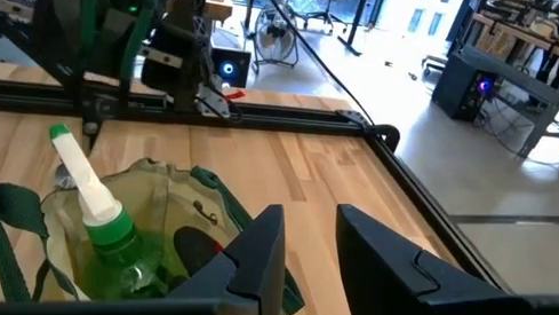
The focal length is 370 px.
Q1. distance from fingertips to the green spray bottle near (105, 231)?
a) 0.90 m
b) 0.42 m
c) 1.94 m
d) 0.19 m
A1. d

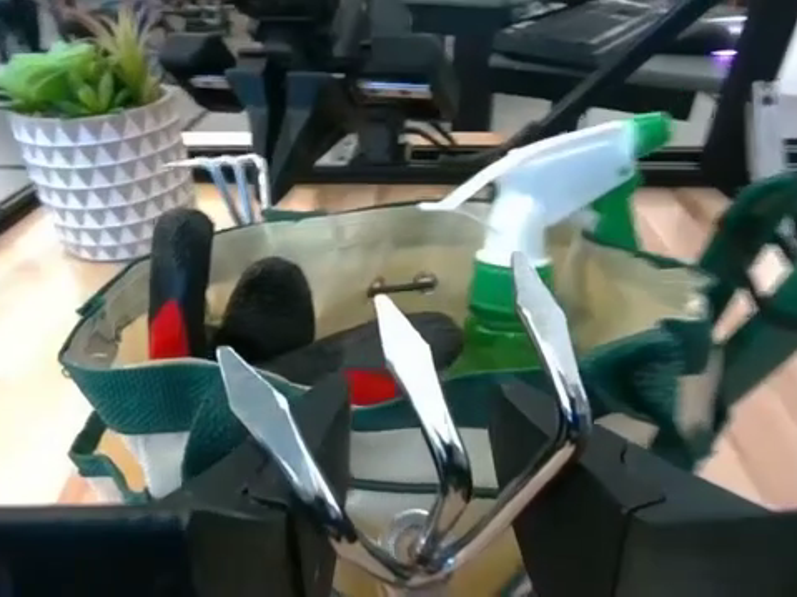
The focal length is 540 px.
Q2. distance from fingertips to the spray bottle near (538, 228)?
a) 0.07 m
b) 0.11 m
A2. b

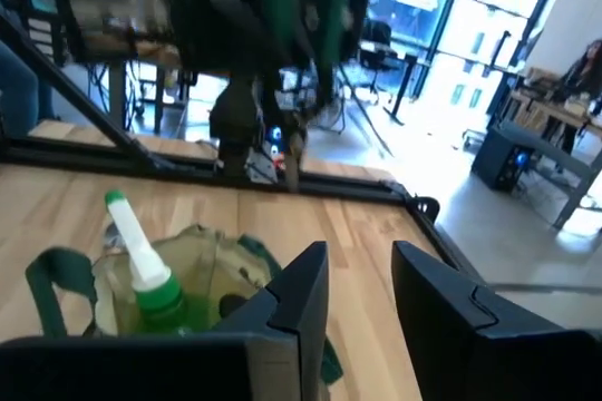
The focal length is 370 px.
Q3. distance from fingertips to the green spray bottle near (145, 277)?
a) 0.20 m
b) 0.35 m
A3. a

